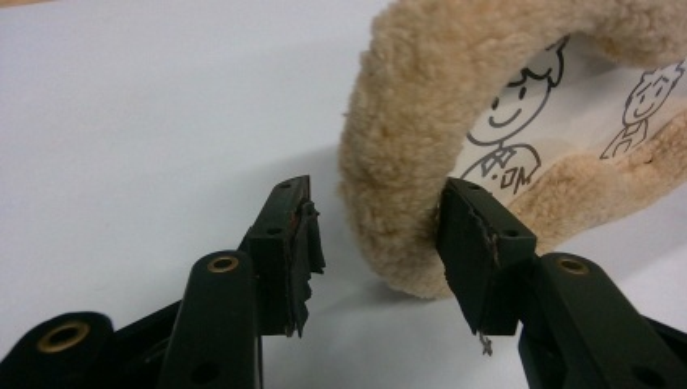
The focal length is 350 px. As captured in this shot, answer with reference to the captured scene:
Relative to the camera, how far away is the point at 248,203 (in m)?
0.177

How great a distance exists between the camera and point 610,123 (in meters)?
0.139

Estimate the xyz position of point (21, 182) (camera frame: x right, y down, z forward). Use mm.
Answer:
(-161, -6, 175)

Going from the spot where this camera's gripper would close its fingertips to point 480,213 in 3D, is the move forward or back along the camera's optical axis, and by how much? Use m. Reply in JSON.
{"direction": "back", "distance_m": 0.032}

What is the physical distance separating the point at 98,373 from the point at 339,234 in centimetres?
12.2

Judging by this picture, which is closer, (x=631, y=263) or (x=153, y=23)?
(x=631, y=263)

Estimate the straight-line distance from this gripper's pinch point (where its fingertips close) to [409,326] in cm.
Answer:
6.0

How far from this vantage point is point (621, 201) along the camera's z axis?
162 millimetres

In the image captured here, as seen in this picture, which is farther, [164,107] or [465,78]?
[164,107]

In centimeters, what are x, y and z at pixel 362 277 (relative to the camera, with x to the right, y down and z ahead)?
(0.8, 3.7, 15.7)

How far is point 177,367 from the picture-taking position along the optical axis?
1.93 inches

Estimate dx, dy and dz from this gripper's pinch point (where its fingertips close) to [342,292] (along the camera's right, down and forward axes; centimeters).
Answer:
(-1.0, 3.5, 3.9)

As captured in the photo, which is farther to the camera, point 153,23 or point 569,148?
point 153,23

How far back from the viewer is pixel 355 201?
0.314ft

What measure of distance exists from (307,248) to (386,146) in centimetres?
3.3

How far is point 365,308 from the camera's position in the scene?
149 mm

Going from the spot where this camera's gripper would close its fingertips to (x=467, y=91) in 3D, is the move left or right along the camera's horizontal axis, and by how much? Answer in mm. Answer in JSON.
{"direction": "right", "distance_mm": 19}

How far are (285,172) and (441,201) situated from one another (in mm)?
110

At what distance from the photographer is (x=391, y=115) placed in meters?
0.084

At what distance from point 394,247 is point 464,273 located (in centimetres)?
2.1

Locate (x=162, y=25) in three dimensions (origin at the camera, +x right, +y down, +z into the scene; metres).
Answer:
(-0.139, -0.130, 0.268)

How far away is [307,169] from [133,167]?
9.1 centimetres

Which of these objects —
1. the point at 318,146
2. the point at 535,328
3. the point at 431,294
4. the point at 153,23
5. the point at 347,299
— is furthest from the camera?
the point at 153,23

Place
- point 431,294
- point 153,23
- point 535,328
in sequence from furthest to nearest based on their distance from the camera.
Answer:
point 153,23 > point 431,294 > point 535,328

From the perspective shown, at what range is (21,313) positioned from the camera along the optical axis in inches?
5.45

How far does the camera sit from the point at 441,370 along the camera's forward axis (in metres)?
0.136

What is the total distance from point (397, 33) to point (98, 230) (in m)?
0.160
